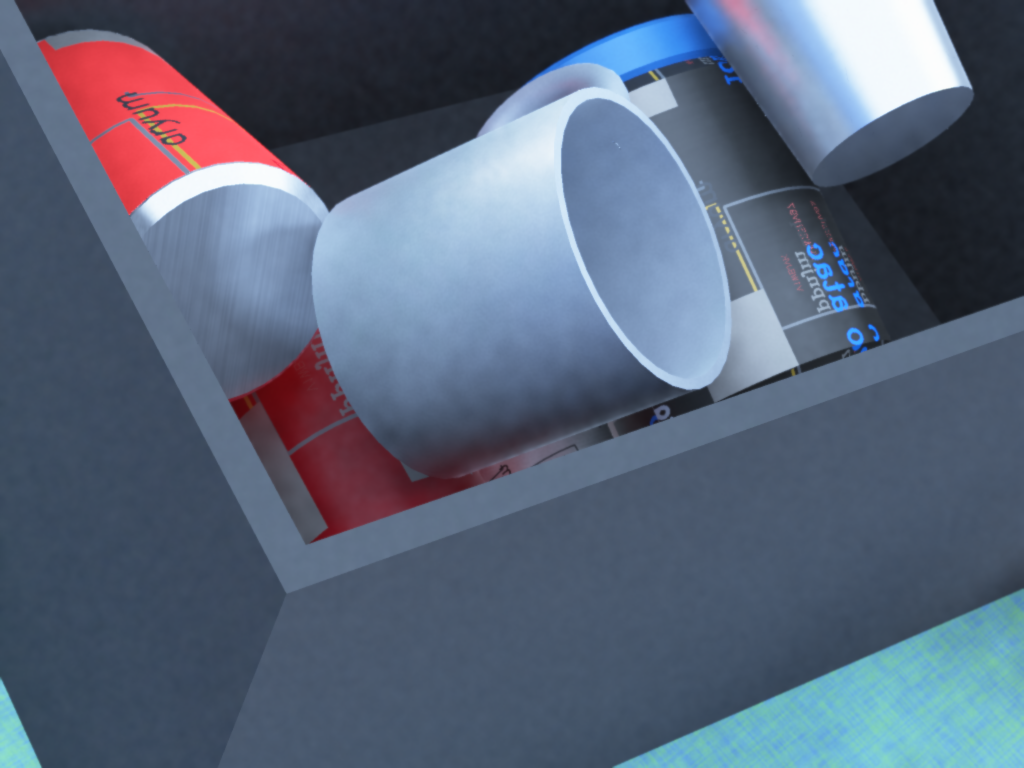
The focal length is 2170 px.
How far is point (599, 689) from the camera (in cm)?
58.9
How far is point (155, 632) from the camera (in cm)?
49.6
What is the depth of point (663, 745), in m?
0.681
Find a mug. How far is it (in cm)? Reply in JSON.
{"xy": [506, 288], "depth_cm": 54.6}
